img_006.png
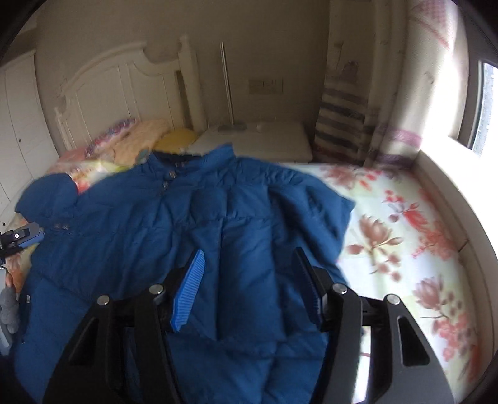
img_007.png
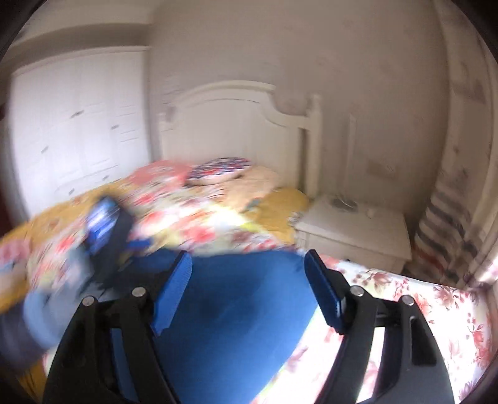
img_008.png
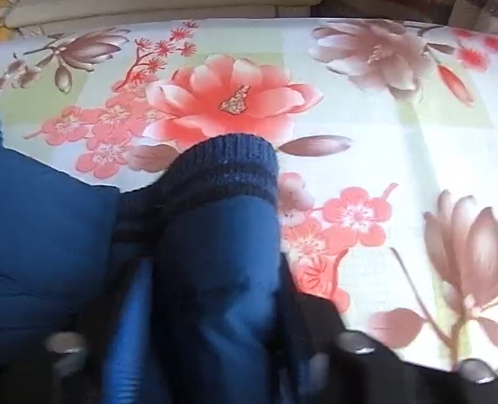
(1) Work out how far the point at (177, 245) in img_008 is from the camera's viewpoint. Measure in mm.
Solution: 114
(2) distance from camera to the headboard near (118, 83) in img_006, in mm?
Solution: 827
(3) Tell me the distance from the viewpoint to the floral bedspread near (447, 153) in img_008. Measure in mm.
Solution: 184
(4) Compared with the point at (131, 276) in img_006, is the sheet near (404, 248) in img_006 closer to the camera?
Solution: No
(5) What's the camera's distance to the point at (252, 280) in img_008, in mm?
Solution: 102
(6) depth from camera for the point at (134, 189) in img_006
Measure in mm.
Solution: 315
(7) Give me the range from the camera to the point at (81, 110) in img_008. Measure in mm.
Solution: 207
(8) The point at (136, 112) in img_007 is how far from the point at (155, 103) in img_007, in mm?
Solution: 316
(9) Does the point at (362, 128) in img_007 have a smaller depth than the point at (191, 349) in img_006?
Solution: No
